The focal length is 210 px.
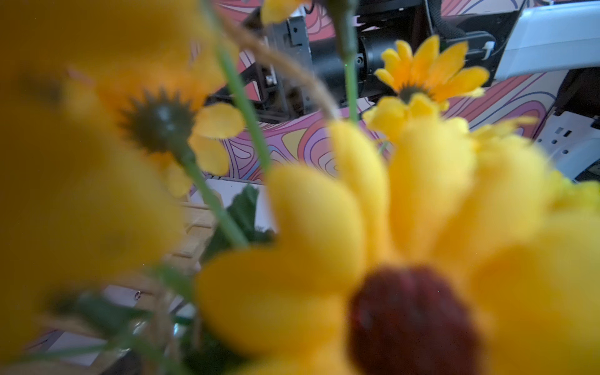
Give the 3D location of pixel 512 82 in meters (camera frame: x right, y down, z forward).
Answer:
(0.525, -0.239, 0.521)

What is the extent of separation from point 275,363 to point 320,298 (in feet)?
0.07

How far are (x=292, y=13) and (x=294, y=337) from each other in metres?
0.17

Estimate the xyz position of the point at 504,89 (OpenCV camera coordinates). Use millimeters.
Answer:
(517, -226, 531)

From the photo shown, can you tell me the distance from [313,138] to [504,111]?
0.52m

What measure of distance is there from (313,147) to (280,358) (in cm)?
66.5

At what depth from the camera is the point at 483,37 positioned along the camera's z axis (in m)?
0.19

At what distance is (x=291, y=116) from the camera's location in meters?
0.17

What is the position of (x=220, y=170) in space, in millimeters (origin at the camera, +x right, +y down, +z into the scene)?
(-48, -8, 123)

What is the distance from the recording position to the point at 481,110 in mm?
565

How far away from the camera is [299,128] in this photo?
677mm

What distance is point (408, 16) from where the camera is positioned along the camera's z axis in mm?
197

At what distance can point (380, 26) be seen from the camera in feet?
0.66

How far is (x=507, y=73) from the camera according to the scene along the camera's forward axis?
0.707 ft

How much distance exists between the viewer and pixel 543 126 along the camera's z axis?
55.8cm

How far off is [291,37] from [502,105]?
0.68m

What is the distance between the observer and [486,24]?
0.625 ft
